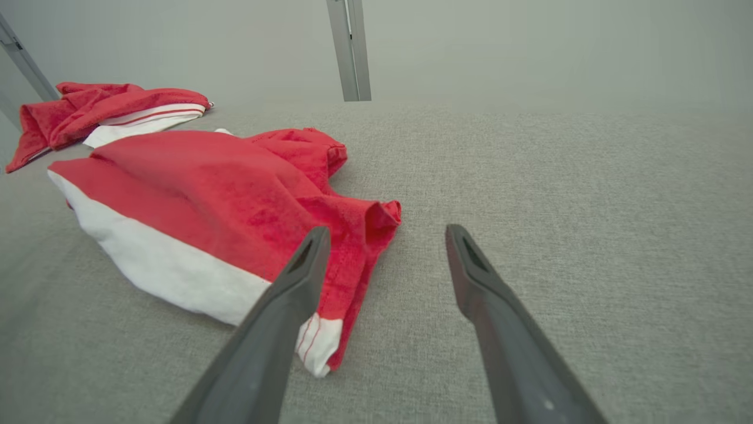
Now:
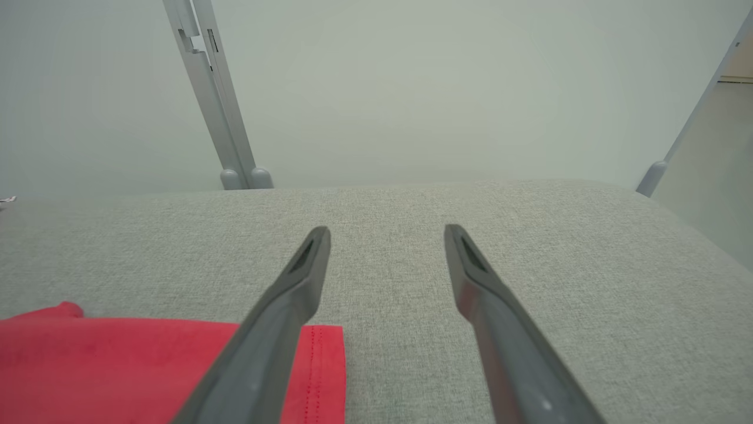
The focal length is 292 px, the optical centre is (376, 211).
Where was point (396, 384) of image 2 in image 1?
[540, 175]
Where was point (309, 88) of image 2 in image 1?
[428, 28]
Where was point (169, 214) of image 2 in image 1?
[342, 105]
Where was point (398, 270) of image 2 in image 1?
[531, 130]
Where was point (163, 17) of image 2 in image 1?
out of view
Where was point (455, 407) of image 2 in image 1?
[586, 188]
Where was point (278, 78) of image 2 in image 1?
[402, 20]
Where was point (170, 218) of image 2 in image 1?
[345, 107]
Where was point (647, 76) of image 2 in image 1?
out of view
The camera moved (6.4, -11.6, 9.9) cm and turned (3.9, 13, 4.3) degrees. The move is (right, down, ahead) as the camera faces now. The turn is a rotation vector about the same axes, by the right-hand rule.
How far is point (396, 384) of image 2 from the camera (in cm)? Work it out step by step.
Same point in image 1: (540, 175)
Lens distortion: small
With the camera's turn undone = (540, 175) rotated by (-3.9, -13, -4.3) degrees = (459, 189)
Shift in y = 189 − 384 = -195 px
Pixels from centre = 189 − 211 = -22 px
Depth = (focal length × move down − pixels from centre × move ahead) ÷ shift = (292 × (-11.6) − (-22) × 9.9) ÷ (-195) = (-3387.2 − (-217.8)) ÷ (-195) = -3169.4 ÷ (-195) = 16.3 cm
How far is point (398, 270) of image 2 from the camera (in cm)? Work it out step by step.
Same point in image 1: (531, 130)
Lens distortion: small
With the camera's turn undone = (531, 130) rotated by (-3.9, -13, -4.3) degrees = (447, 149)
Shift in y = 149 − 270 = -121 px
Pixels from centre = 149 − 211 = -62 px
Depth = (focal length × move down − pixels from centre × move ahead) ÷ shift = (292 × (-11.6) − (-62) × 9.9) ÷ (-121) = (-3387.2 − (-613.8)) ÷ (-121) = -2773.4 ÷ (-121) = 22.9 cm
